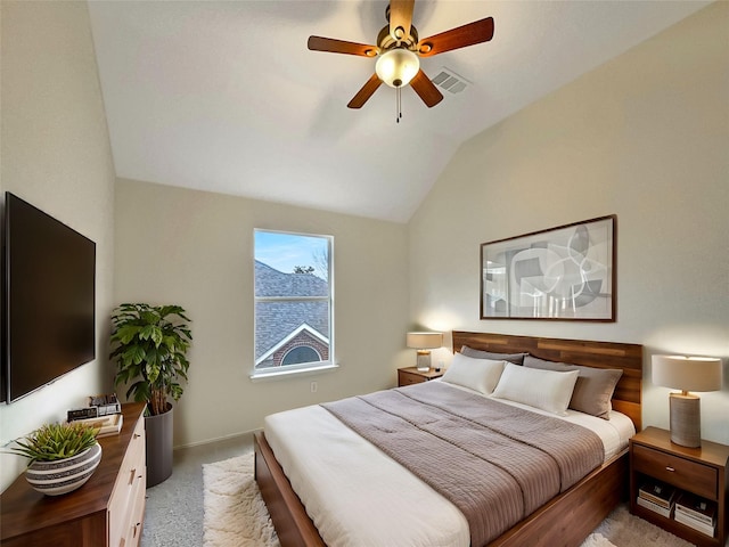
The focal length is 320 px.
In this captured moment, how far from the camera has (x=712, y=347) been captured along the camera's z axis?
7.13 ft

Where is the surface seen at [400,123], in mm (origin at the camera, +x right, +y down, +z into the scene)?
(371, -1549, 3352)

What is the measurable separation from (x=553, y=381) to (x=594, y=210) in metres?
1.49

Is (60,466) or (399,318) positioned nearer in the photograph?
(60,466)

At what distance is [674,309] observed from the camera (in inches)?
92.2

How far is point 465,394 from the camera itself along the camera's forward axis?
2.92 metres

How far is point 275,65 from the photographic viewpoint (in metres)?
2.50

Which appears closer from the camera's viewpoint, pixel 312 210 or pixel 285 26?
pixel 285 26

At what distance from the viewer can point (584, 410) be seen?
2.47m

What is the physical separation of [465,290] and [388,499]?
280 centimetres

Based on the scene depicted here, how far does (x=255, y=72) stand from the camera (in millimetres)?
2541

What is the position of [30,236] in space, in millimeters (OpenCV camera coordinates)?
(-1286, -142, 1247)

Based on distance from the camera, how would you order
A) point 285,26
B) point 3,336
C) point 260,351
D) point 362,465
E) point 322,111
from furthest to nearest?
point 260,351 → point 322,111 → point 285,26 → point 362,465 → point 3,336

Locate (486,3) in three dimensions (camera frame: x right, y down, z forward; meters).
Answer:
(0.81, -1.78, 2.15)

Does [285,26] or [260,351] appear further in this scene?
[260,351]

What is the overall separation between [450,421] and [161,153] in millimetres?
3355

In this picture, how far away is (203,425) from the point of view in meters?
3.29

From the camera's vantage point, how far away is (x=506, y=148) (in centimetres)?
342

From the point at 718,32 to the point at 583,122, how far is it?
85 cm

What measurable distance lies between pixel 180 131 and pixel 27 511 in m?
2.77

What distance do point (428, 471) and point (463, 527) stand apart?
1.02 feet

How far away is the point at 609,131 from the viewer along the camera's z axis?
106 inches

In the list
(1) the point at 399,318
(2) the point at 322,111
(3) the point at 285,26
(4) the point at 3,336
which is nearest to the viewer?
(4) the point at 3,336
